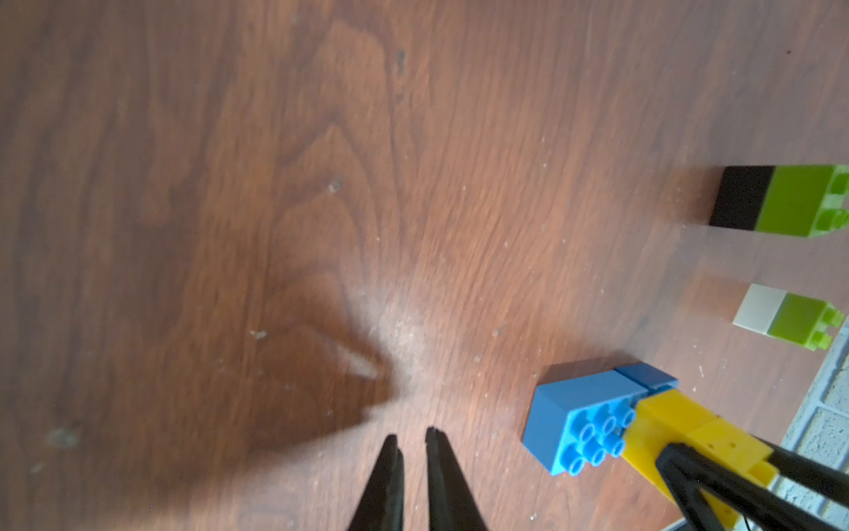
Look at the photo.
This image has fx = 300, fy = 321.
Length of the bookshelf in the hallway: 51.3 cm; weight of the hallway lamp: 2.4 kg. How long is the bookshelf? The bookshelf is 51.3 cm long.
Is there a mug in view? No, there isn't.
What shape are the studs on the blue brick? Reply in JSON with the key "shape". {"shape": "round"}
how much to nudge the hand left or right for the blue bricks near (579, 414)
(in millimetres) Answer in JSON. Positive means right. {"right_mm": 72}
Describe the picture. Colourful toy building bricks sit on the right side of a brown wood-grain surface, with dark gripper parts at the bottom edge.
